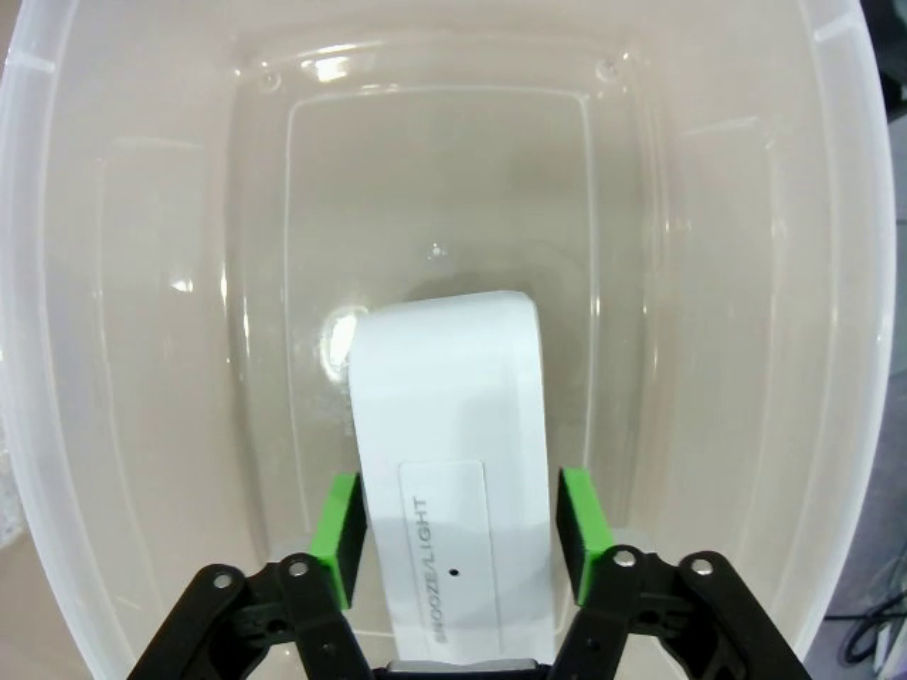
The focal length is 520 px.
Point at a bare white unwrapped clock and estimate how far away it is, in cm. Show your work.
Position in the image: (447, 427)
Edges: (364, 484), (547, 474)
Apparent size = sqrt((547 - 364)^2 + (484 - 474)^2) = 183 px
Real size: about 4.5 cm
Distance from the camera = focal length * real size / apparent size = 520 * 4.5 / 183 = 12.8 cm
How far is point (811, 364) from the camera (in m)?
0.106
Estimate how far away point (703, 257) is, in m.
0.160
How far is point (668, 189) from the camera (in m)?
0.172
